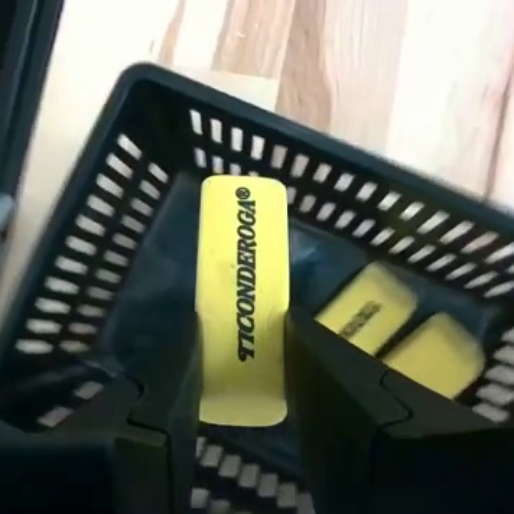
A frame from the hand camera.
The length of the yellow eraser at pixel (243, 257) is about 6cm.
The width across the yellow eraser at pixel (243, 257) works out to 2cm.
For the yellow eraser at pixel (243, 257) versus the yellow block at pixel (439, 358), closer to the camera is the yellow eraser.
